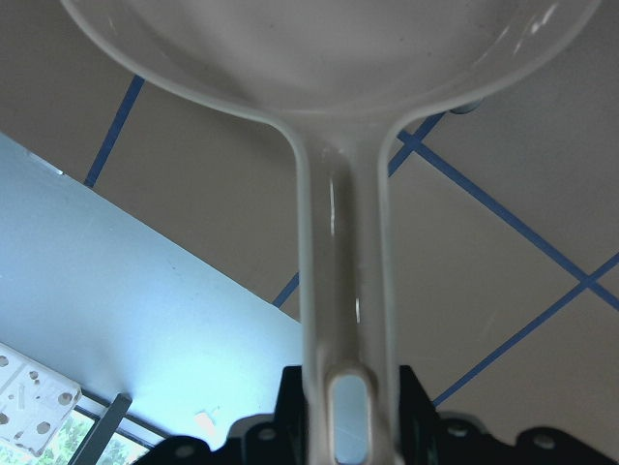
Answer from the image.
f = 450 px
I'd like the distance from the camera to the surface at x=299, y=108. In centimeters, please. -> 16.3
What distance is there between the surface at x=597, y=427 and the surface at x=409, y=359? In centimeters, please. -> 24.7
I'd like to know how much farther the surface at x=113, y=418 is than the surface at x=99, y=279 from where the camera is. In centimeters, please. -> 28.5
